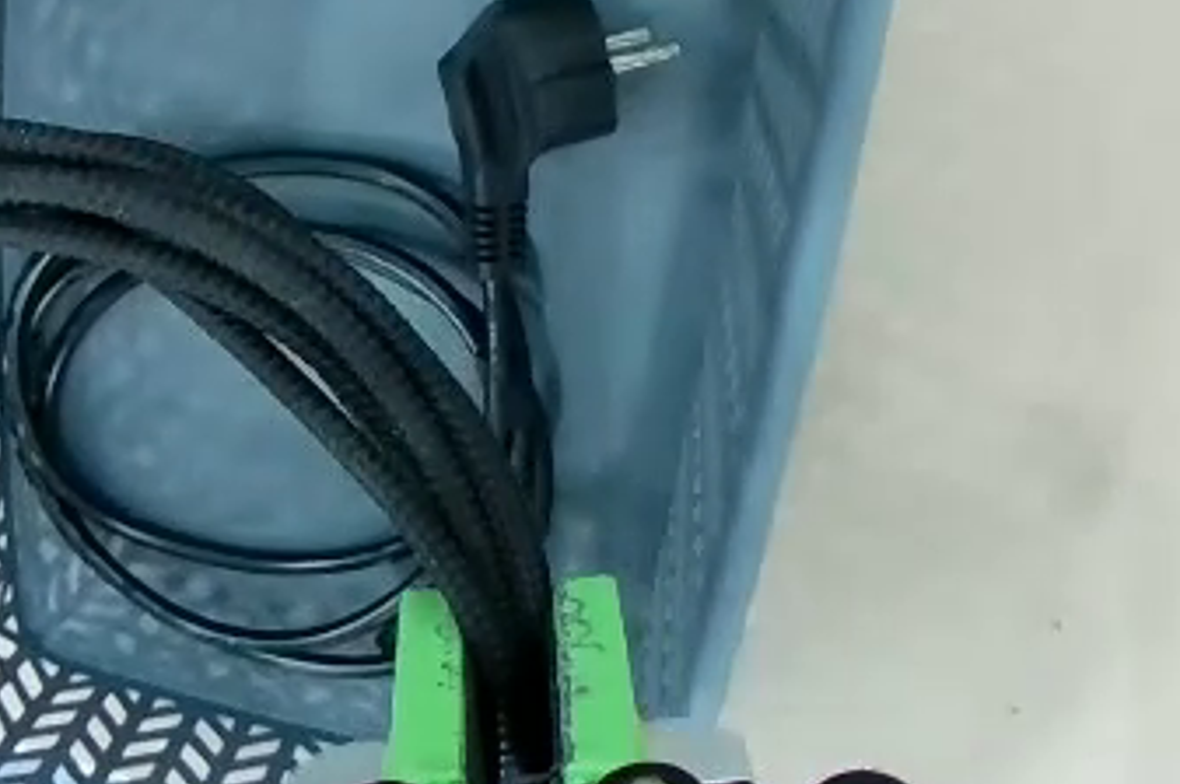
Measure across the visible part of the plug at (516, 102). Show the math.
Real span ~ 3.4 cm
Edges: (449, 49), (570, 144)
Apparent span = sqrt((570 - 449)**2 + (144 - 49)**2) = 154 px
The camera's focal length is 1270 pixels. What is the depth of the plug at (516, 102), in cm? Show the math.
Depth = focal length * real span / apparent span = 1270 * 3.4 / 154 = 28.0 cm
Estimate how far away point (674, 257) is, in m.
0.322
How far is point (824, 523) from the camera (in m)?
0.346
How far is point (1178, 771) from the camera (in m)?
0.359
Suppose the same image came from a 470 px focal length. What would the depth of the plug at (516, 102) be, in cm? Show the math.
Depth = focal length * real span / apparent span = 470 * 3.4 / 154 = 10.4 cm
